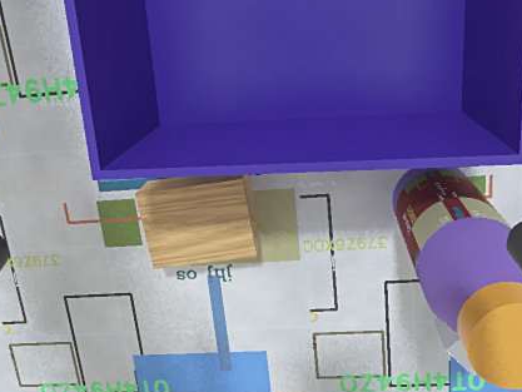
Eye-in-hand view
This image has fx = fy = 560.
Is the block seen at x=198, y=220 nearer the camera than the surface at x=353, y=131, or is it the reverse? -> the surface at x=353, y=131
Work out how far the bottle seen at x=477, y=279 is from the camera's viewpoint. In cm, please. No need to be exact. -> approx. 18 cm
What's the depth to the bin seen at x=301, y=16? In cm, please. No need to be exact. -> approx. 27 cm
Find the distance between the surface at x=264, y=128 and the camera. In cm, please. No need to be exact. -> approx. 27 cm
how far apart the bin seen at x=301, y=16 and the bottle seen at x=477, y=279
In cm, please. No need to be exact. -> approx. 15 cm
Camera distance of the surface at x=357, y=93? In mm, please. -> approx. 275 mm
